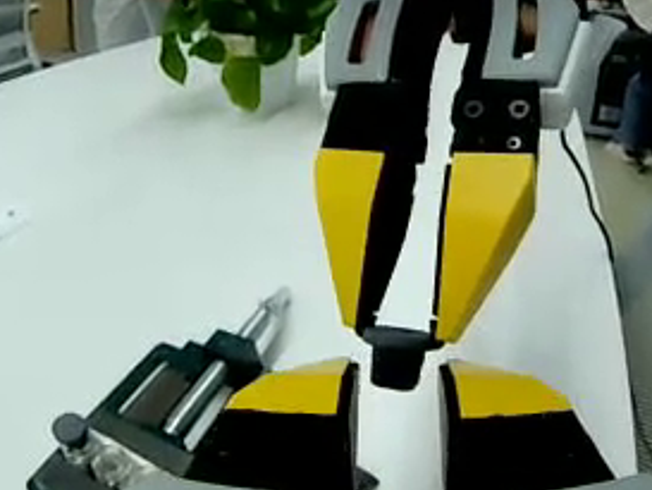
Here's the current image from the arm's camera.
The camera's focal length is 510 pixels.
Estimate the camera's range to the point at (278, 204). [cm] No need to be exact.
54
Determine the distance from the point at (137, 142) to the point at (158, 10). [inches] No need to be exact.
40
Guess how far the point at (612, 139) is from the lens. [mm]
2557
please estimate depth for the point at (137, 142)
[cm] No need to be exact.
68
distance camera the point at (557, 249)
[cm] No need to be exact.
46
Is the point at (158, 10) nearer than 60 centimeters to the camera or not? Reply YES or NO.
NO
